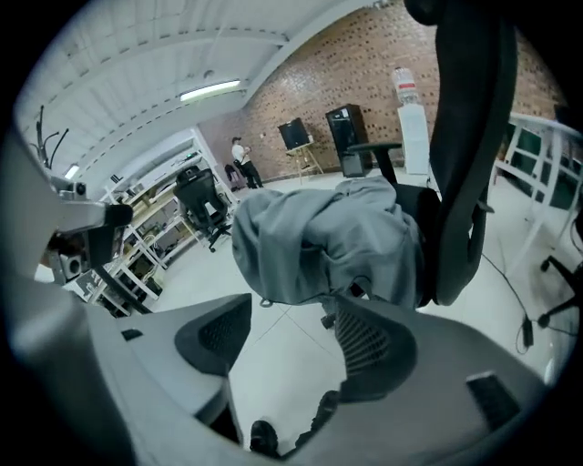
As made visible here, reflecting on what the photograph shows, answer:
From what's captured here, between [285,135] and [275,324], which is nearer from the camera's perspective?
[275,324]

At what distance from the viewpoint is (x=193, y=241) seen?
2693 millimetres

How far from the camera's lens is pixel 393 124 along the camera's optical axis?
1.322 metres

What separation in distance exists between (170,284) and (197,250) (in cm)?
74.1

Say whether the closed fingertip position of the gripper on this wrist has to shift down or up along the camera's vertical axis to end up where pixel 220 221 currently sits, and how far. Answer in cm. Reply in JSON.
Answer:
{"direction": "up", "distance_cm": 17.9}

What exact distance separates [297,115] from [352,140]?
1.439m

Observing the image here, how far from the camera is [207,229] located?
6.755 feet

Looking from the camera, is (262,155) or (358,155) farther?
(262,155)

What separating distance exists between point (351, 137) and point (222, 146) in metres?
6.116

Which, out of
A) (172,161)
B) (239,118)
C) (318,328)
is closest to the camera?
(318,328)

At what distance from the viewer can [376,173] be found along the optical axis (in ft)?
5.787

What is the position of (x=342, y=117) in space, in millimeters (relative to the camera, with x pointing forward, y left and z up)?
(1445, -671, 1497)

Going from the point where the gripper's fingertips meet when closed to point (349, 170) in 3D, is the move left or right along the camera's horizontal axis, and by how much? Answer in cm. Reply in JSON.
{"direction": "right", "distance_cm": 88.8}

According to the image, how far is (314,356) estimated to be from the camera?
461mm

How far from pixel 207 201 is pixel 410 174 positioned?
2.569 m

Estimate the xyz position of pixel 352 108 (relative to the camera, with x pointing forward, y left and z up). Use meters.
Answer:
(1.368, -0.794, 1.623)

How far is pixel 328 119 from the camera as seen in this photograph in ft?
5.236

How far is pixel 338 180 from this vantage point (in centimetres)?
209.8

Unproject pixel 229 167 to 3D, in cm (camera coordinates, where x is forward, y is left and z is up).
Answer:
(578.3, 296.7, 297.1)

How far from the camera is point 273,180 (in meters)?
4.283

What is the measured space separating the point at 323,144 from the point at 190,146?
281.3cm

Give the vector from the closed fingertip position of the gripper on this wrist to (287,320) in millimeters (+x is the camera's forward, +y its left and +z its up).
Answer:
(546, 18, -427)

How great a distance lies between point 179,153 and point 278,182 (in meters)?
2.589

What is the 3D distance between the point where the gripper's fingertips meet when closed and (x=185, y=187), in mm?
1713

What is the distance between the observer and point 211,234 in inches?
81.26

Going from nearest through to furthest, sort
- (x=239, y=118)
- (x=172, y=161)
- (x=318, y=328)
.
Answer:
(x=318, y=328), (x=172, y=161), (x=239, y=118)

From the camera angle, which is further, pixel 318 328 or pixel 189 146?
pixel 189 146
